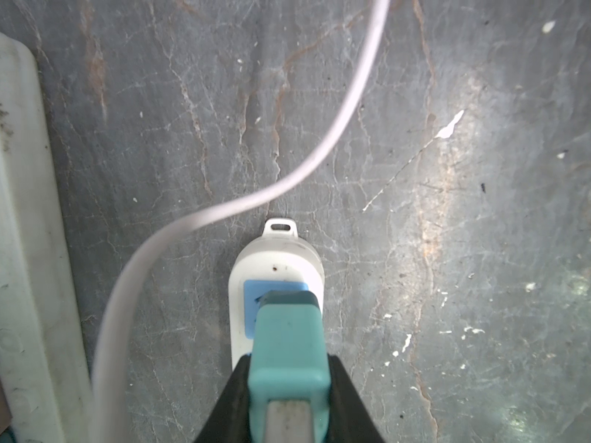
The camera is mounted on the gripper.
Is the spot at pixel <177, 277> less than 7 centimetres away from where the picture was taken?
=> Nope.
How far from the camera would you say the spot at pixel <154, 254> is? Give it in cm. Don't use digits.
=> Sixteen centimetres.
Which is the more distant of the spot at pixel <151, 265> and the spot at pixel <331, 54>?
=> The spot at pixel <151, 265>.
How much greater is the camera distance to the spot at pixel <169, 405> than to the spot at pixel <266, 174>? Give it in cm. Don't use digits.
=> Five centimetres.
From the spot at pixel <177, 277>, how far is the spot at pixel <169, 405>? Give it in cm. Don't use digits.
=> Eleven centimetres.
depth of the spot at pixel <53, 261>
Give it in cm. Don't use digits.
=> Fifteen centimetres.
